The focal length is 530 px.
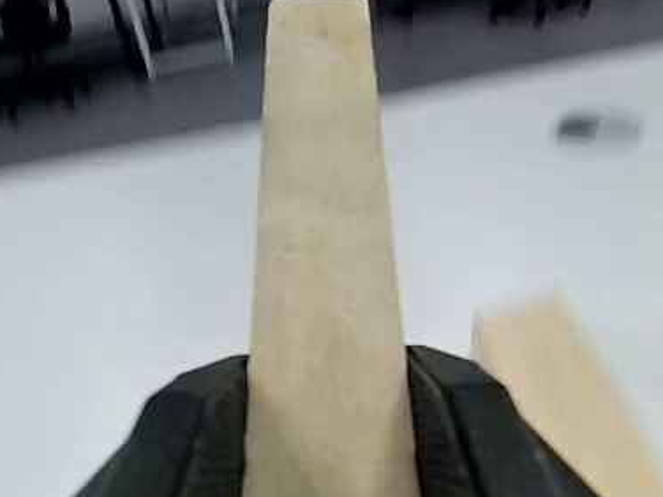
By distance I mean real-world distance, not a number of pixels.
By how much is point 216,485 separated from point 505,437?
3.7 centimetres

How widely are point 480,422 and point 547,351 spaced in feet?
0.491

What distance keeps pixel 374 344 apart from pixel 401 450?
0.019 metres

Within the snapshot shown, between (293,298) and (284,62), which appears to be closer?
(293,298)

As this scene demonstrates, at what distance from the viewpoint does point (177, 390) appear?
7.1cm

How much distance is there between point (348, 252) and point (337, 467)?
44 mm

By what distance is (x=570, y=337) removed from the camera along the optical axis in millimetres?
205

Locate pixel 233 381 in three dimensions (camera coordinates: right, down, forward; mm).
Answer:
(-15, 20, 79)

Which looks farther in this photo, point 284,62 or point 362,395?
point 284,62

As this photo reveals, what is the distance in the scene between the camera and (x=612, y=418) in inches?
6.90

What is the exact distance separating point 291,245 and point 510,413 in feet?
0.184

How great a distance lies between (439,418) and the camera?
0.069 meters

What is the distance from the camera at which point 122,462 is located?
0.190 feet

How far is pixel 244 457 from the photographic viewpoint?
0.080m

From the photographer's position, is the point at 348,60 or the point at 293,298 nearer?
the point at 293,298

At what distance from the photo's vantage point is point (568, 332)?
0.681ft

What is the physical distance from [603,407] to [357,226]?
12.4 centimetres

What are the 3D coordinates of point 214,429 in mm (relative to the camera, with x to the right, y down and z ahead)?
(-16, 24, 68)

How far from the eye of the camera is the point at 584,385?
0.187m

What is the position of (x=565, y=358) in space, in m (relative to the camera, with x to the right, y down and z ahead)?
(0.086, 0.041, 0.197)

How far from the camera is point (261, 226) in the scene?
11.2 cm
